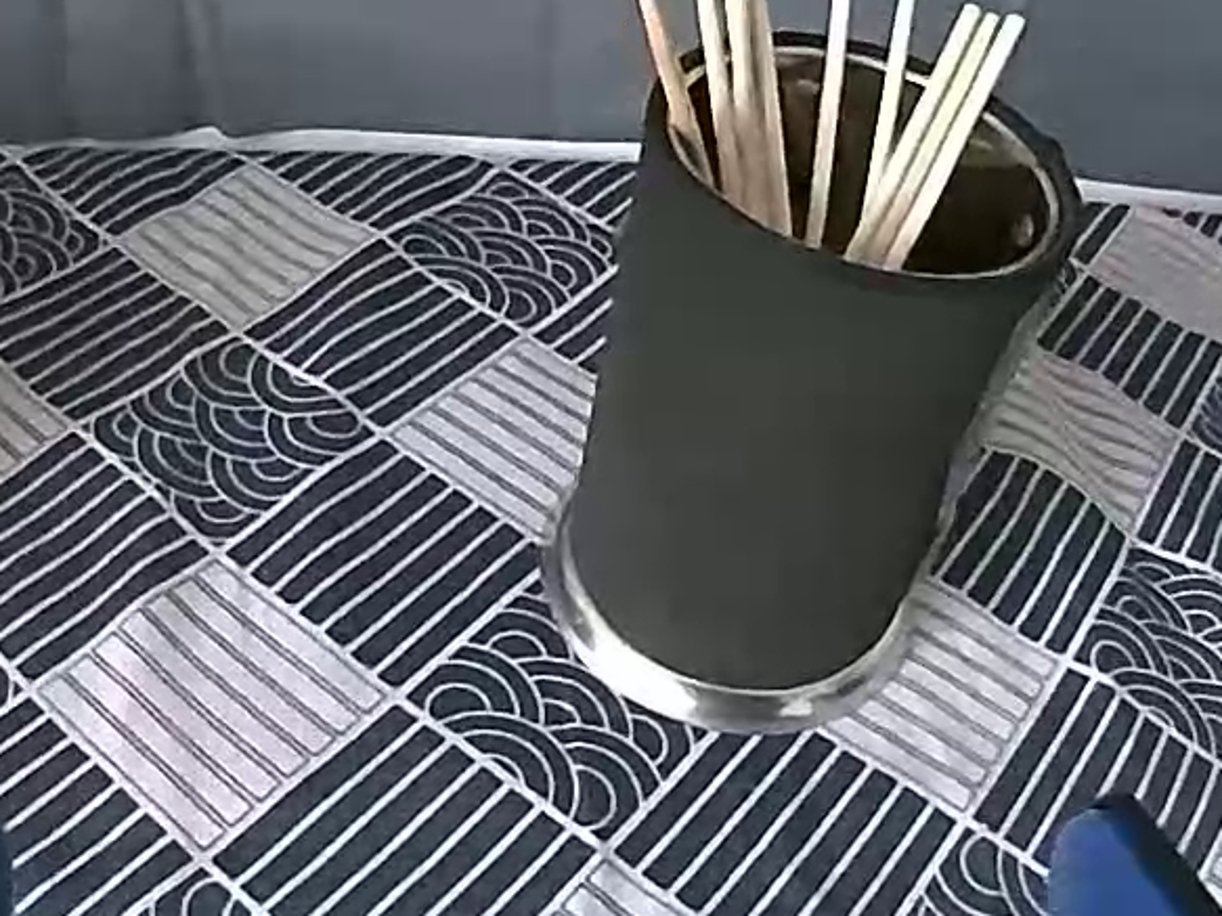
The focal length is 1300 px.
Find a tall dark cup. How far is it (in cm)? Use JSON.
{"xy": [791, 399], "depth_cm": 28.4}
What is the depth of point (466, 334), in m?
0.474
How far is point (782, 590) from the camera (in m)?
0.326
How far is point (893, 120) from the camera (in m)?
0.324
